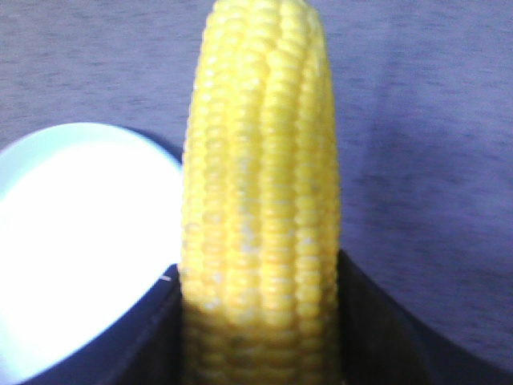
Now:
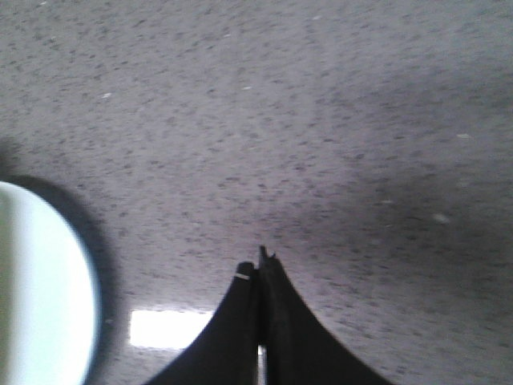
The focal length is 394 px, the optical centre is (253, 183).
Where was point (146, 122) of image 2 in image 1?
hidden
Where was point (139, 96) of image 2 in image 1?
hidden
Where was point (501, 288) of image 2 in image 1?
out of view
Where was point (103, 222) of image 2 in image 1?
hidden
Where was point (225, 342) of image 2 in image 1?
on the gripper
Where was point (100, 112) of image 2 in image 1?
hidden
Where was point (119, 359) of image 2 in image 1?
hidden
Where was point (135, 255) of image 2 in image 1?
hidden
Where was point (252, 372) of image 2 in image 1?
on the gripper
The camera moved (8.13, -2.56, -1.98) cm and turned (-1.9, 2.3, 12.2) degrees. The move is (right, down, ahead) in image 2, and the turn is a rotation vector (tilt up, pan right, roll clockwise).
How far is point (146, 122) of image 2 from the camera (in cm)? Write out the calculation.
Match in image 1: hidden, so can't triangulate
Depth by eye ~ 27.3 cm
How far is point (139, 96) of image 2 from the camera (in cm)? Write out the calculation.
Match in image 1: hidden, so can't triangulate
Depth by eye ~ 27.7 cm
